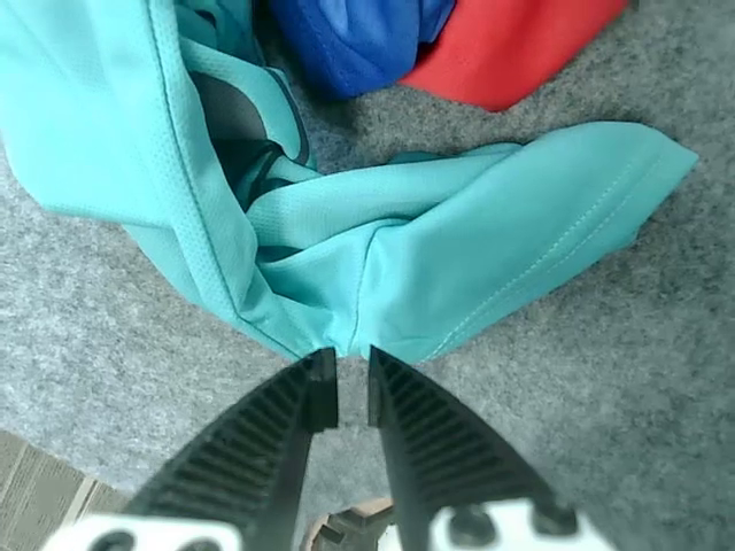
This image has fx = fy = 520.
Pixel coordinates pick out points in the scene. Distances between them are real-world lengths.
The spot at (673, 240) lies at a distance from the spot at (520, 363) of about 0.073 m.
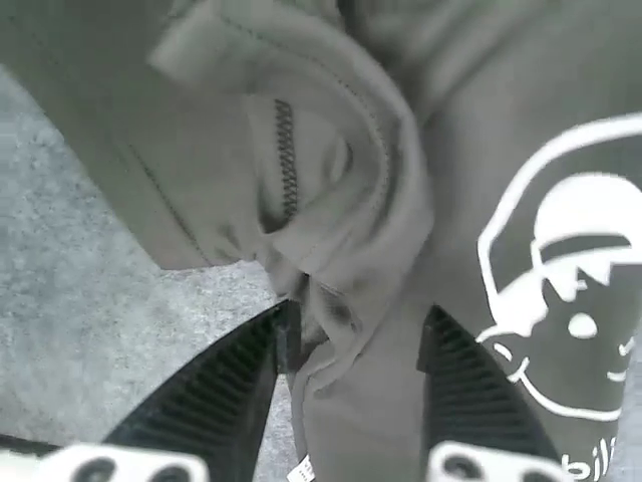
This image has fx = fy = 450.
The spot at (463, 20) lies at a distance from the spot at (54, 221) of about 0.167 m.
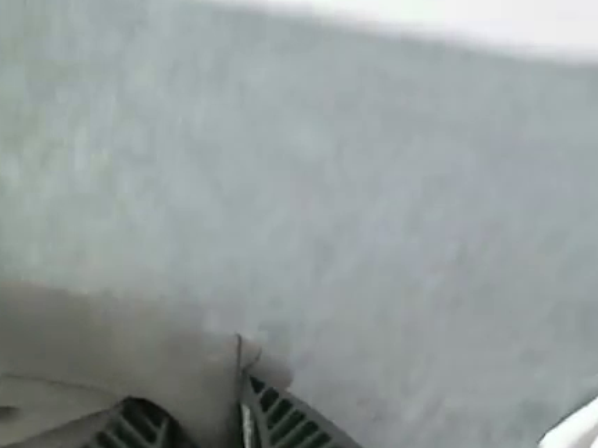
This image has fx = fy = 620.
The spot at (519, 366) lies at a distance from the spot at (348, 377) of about 0.098 m.
